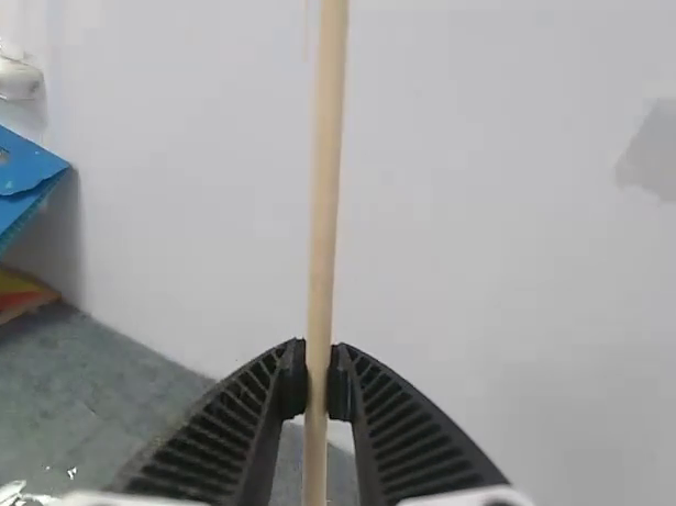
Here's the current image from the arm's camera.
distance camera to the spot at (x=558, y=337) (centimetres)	35.8
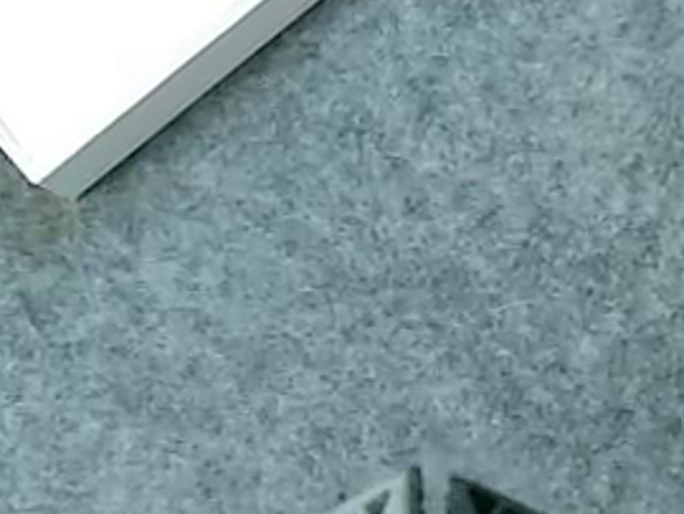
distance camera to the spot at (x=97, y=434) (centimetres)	24.0
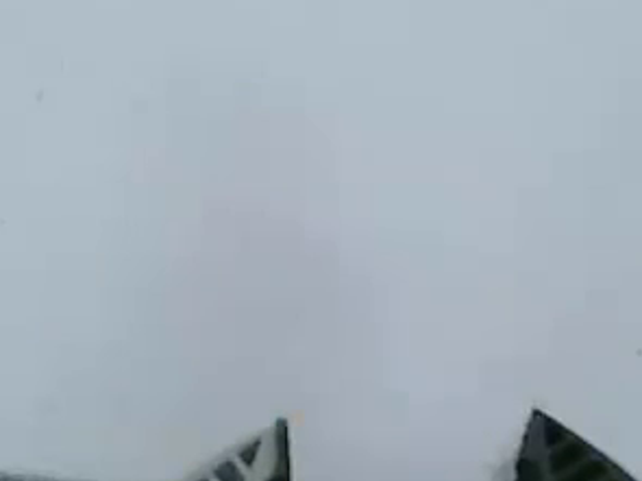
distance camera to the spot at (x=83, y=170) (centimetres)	38.5
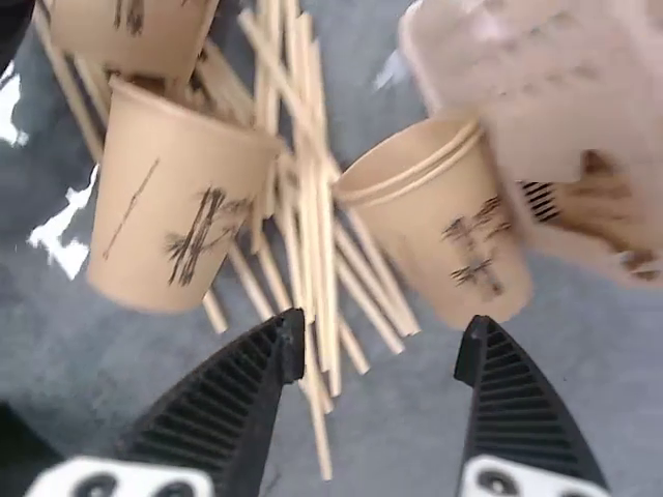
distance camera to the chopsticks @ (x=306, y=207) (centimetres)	26.0
